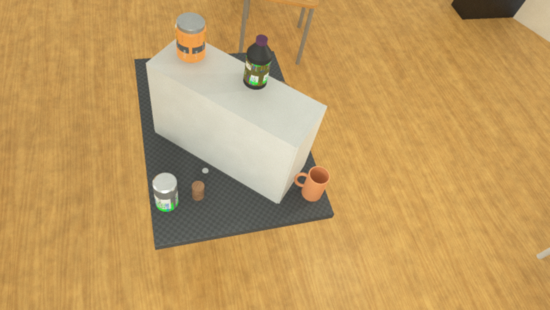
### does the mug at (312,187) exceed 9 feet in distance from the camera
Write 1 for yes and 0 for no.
0

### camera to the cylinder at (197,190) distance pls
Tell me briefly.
Close to 4.0 feet.

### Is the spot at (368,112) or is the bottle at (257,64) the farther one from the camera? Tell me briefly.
That would be the spot at (368,112).

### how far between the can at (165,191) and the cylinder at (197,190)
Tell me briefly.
My estimate is 0.4 feet.

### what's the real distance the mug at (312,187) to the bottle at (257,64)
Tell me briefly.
I'd say 1.4 feet.

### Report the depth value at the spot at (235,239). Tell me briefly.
Roughly 6.4 feet.

